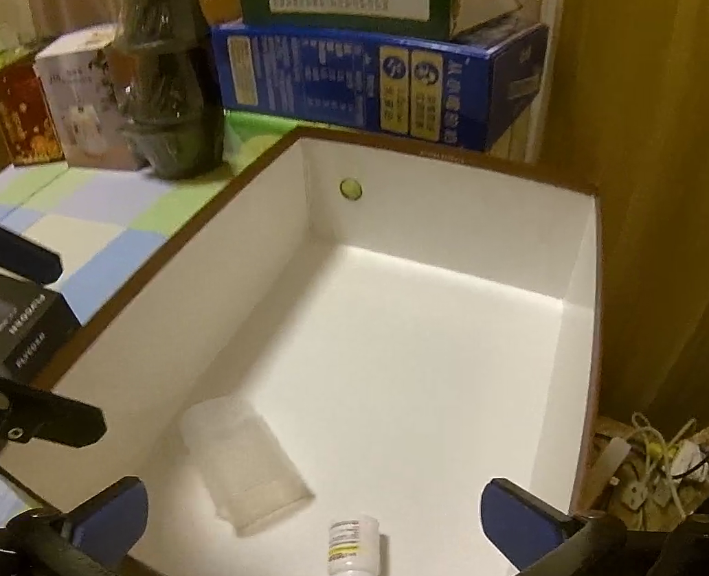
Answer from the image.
Farther one, the blue carton at (378,87) or the small white bottle at (352,561)?
(a) the small white bottle
(b) the blue carton
=> b
Farther one, the surface at (139,315) or the surface at (448,228)?
(a) the surface at (139,315)
(b) the surface at (448,228)
=> b
Farther one, the surface at (18,8) or the surface at (534,242)?
(a) the surface at (18,8)
(b) the surface at (534,242)
=> a
Farther one, the surface at (104,268) or the surface at (278,513)?
(a) the surface at (104,268)
(b) the surface at (278,513)
=> a
In three-dimensional space, how far apart are the blue carton at (378,87) and the small white bottle at (352,561)?
(a) 0.360 m
(b) 0.165 m
(c) 0.787 m
=> a
depth from camera for the surface at (367,400)
(a) 0.348 m
(b) 0.570 m
=> a
I'm wondering how far the surface at (534,242) is from the surface at (18,8).
(a) 1.475 m
(b) 2.236 m
=> b
